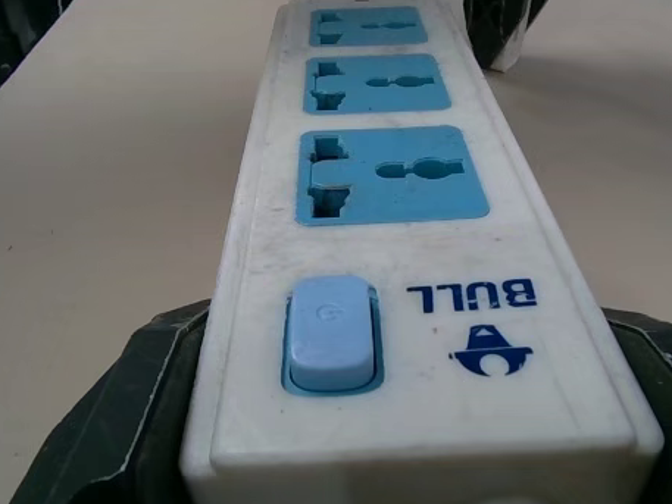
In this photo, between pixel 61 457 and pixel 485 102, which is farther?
pixel 485 102

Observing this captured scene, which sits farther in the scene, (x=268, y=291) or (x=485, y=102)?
(x=485, y=102)

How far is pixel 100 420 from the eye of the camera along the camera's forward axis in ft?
0.199

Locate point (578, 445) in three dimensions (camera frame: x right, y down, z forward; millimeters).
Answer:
(25, 20, 59)

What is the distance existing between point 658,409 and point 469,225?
0.035m

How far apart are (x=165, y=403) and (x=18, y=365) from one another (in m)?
0.077

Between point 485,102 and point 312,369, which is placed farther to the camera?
point 485,102

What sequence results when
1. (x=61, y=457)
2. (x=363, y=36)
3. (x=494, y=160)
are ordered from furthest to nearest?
(x=363, y=36)
(x=494, y=160)
(x=61, y=457)

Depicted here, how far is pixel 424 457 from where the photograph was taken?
0.060 meters

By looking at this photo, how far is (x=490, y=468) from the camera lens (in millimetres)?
60

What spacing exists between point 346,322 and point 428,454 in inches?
0.70

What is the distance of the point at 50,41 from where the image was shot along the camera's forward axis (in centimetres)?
28.2

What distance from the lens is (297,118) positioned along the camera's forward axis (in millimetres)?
119

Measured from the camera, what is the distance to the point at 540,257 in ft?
0.262

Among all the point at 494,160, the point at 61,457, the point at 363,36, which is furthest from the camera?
the point at 363,36

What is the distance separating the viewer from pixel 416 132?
11.1cm

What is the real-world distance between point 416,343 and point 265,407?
2.0 cm

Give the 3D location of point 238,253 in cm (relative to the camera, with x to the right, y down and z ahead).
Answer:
(-1.4, 0.0, 8.5)

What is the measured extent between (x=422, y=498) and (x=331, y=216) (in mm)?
47

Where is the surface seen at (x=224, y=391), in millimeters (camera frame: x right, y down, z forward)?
(-13, 16, 66)

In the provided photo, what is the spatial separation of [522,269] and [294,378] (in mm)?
35

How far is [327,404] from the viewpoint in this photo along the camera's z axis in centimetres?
6.4

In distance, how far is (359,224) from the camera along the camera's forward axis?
89mm
